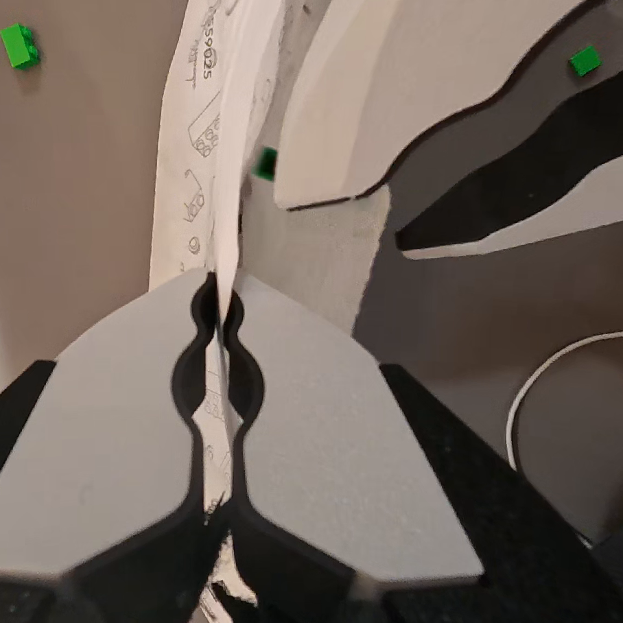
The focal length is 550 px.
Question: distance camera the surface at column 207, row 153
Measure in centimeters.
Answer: About 13.8 centimeters.

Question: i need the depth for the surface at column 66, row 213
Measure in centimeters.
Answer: About 25.0 centimeters.

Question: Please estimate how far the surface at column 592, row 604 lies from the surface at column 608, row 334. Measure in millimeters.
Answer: About 209 millimeters.

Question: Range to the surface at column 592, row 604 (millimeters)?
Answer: About 68 millimeters.

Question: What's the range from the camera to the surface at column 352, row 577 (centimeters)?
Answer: About 6.5 centimeters.

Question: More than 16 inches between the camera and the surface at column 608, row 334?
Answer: No.

